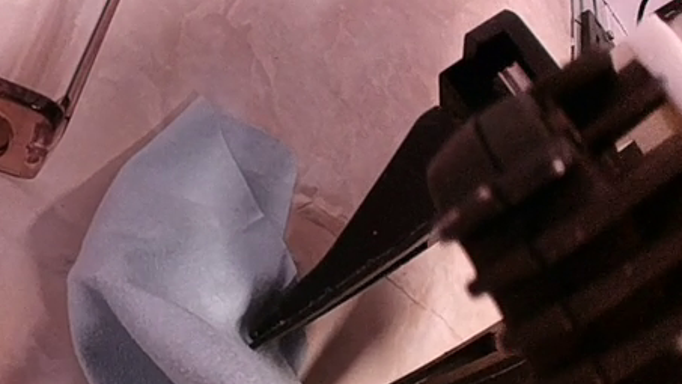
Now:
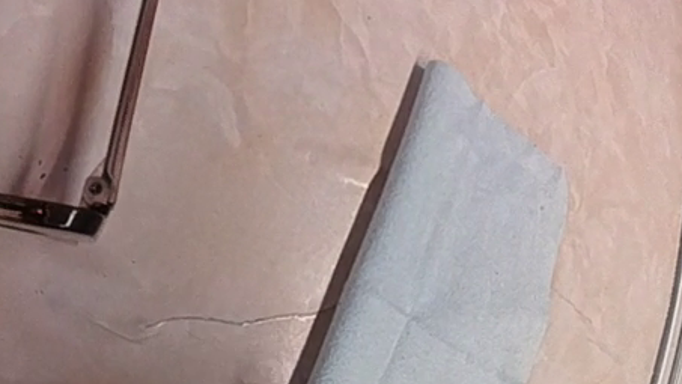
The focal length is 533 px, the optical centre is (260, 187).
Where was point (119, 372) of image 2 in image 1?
[36, 297]
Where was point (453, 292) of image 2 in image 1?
hidden
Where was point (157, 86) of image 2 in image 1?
[102, 75]
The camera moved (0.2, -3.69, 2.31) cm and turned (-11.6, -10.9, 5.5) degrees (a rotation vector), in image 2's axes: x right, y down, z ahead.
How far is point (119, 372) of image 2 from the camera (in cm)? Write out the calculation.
Same point in image 1: (36, 297)
Lens distortion: too large to triangulate
Depth by eye ≈ 11.4 cm
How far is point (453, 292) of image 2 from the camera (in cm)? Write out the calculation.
Same point in image 1: hidden, so can't triangulate
Depth by eye ≈ 14.6 cm
